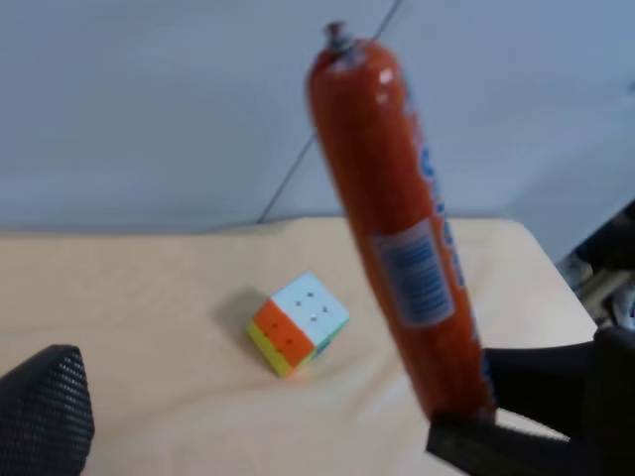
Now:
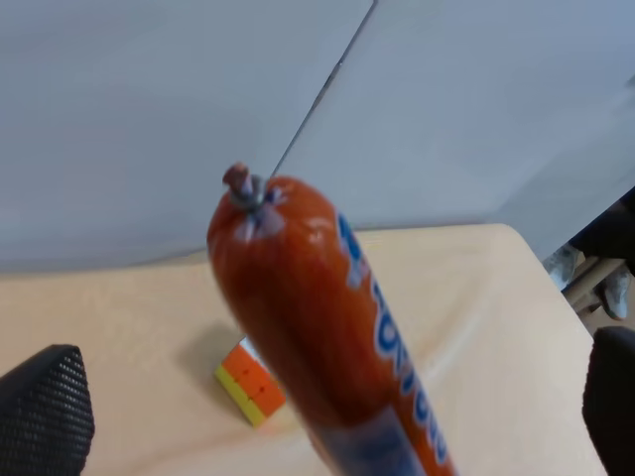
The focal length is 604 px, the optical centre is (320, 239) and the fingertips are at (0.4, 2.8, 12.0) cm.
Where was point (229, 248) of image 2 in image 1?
[325, 83]
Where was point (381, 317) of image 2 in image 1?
[423, 149]
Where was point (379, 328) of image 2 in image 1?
[421, 156]
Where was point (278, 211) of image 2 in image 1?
[361, 53]
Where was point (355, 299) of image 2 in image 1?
[408, 124]
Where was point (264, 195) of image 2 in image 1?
[352, 44]
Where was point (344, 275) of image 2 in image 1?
[401, 103]
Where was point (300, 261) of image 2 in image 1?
[374, 86]
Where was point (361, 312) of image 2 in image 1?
[411, 135]
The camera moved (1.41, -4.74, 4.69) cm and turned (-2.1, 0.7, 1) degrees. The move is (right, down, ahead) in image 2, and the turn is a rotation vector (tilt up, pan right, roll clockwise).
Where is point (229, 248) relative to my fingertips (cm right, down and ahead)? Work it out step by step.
Match in image 1: (325, 83)
Lens distortion: small
Corrected for the turn = (325, 83) rotated by (2.1, -0.7, -1) degrees = (315, 59)
Shift in y = 59 - 248 = -189 px
Pixels from centre = 59 - 239 = -180 px
Depth = (focal length × move down - pixels from centre × move ahead) / shift = (604 × (-4.74) - (-180) × 4.69) / (-189) = (-2862.96 - (-844.2)) / (-189) = -2018.76 / (-189) = 10.7 cm
Right of the camera = (x - centre x) × depth / focal length = (229 - 320) × 10.7 / 604 = -1.6 cm
Down from the camera = (y - centre y) × depth / focal length = (248 - 239) × 10.7 / 604 = 0.2 cm
From the fingertips = (right, down, depth) - fingertips = (-1.6, 0.2, 10.7) - (0.4, 2.8, 12.0) = (-2.0, -2.6, -1.3) cm
Between the fingers? no
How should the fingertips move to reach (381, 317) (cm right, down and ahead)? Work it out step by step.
Match in image 1: (423, 149)
Lens distortion: small
Corrected for the turn = (423, 149) rotated by (2.1, -0.7, -1) degrees = (414, 125)
Shift in y = 125 - 317 = -192 px
Pixels from centre = 125 - 239 = -114 px
Depth = (focal length × move down - pixels from centre × move ahead) / shift = (604 × (-4.74) - (-114) × 4.69) / (-192) = (-2862.96 - (-534.66)) / (-192) = -2328.3 / (-192) = 12.1 cm
Right of the camera = (x - centre x) × depth / focal length = (381 - 320) × 12.1 / 604 = 1.2 cm
Down from the camera = (y - centre y) × depth / focal length = (317 - 239) × 12.1 / 604 = 1.6 cm
From the fingertips = (right, down, depth) - fingertips = (1.2, 1.6, 12.1) - (0.4, 2.8, 12.0) = (0.8, -1.2, 0.1) cm
Between the fingers? maybe
